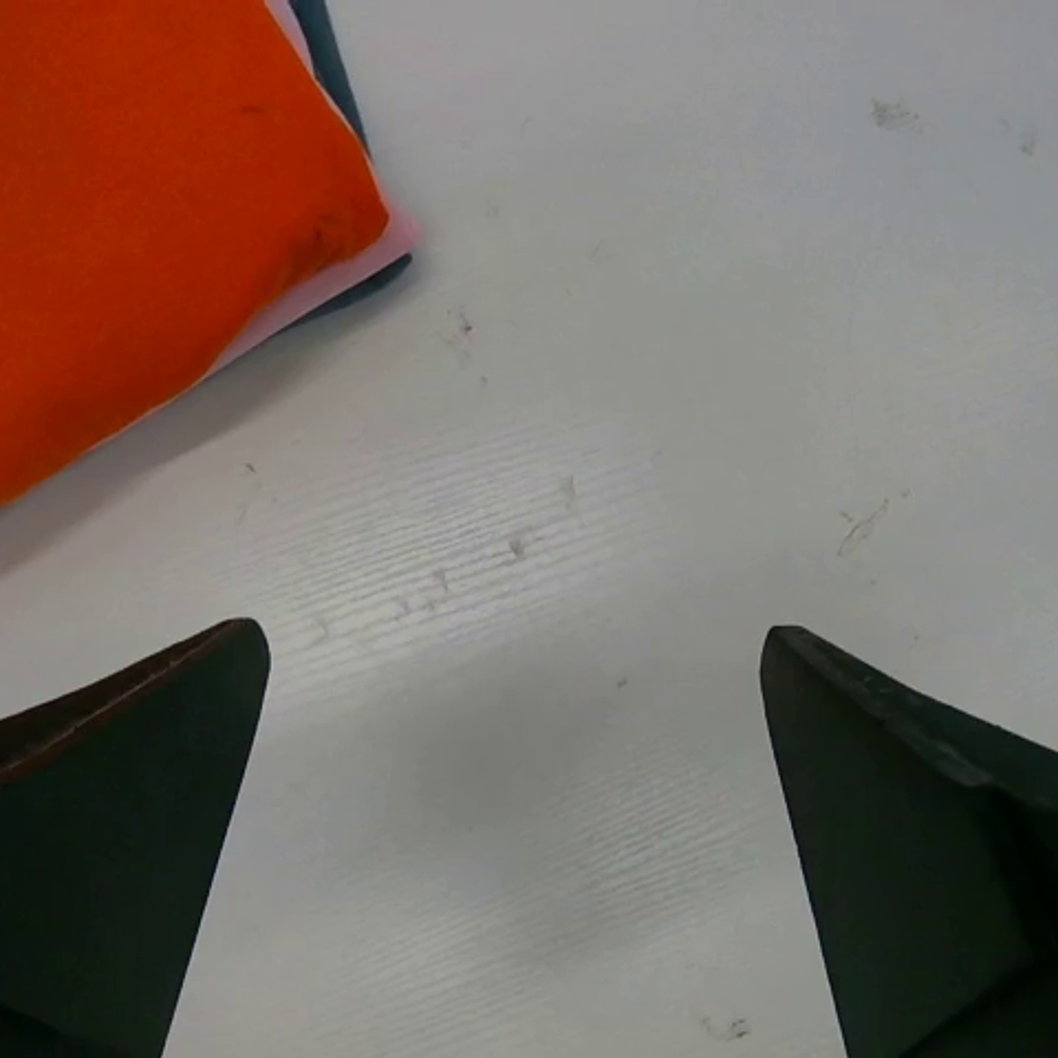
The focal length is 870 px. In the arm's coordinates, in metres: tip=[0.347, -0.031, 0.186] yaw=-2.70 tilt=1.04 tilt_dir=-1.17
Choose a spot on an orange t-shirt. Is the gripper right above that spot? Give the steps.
Orange t-shirt: pixel (91, 181)
Where the gripper would land: (497, 661)
Gap right in the image ≈ -0.120 m
Gap up in the image ≈ 0.135 m
Image right, in the arm's axes = (cos(yaw), sin(yaw)) = (cos(-2.70), sin(-2.70)) = (-0.904, -0.427)
Image up, in the arm's axes = (-sin(yaw), cos(yaw)) = (0.427, -0.904)
Move = gap right × image right + gap up × image up = -0.120 × (-0.904, -0.427) + 0.135 × (0.427, -0.904) = (0.166, -0.071) m
Target = tip + move = (0.347, -0.031) + (0.166, -0.071) = (0.513, -0.102) m
Length of the move = √(0.166² + (-0.071)²) = 0.181 m
Lined up (within 0.02 m)? 0.181 ≥ 0.02, so no
